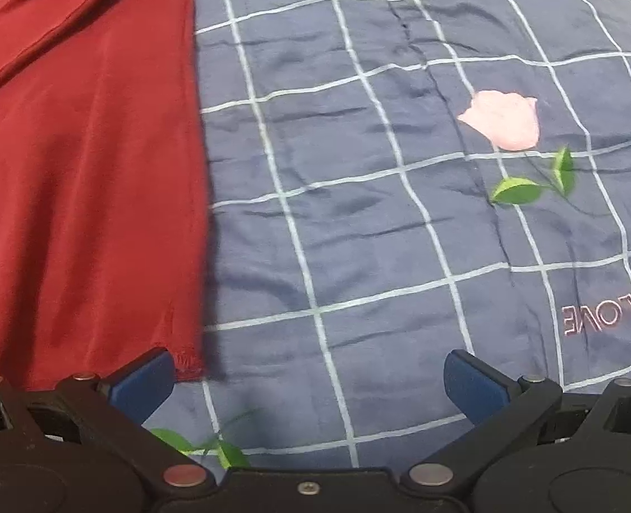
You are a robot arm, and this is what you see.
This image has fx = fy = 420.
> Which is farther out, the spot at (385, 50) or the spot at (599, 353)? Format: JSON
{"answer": "spot at (385, 50)"}
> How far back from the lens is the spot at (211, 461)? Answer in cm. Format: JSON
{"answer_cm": 20.4}
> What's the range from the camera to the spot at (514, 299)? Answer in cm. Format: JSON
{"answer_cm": 20.6}
